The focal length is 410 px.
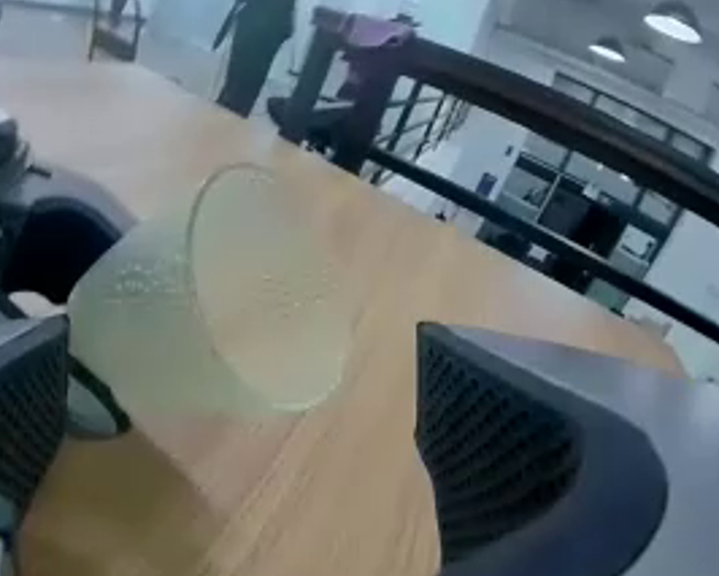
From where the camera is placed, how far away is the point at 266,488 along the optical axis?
236 mm

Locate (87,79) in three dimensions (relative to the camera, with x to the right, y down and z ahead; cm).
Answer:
(-47.3, -34.2, 54.0)

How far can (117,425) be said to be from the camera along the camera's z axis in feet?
0.46

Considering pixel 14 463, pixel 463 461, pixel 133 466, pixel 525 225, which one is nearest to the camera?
pixel 14 463

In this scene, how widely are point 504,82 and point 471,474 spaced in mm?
727

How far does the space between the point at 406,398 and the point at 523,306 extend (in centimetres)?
28.5

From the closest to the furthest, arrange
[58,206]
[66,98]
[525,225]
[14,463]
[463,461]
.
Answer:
[14,463] < [463,461] < [58,206] < [66,98] < [525,225]

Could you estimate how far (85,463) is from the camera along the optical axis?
187mm

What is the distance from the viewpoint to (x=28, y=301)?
22.3 cm

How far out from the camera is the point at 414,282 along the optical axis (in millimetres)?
493

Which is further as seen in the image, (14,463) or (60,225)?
(60,225)

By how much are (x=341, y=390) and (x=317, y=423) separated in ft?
0.13

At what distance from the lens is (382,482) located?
10.85 inches

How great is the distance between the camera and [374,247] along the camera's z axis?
51.8 cm

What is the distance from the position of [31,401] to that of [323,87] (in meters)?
0.91

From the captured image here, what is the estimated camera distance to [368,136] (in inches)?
31.40

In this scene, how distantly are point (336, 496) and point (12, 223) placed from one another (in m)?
0.23

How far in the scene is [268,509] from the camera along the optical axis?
22.7 centimetres

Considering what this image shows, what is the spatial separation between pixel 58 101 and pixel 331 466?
0.57 m

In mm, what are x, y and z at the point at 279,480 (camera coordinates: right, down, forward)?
(-41, 113, 244)

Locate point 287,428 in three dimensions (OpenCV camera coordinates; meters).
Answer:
(-0.042, 0.091, 0.272)

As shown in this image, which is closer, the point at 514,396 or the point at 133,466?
the point at 514,396

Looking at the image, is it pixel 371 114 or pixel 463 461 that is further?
pixel 371 114
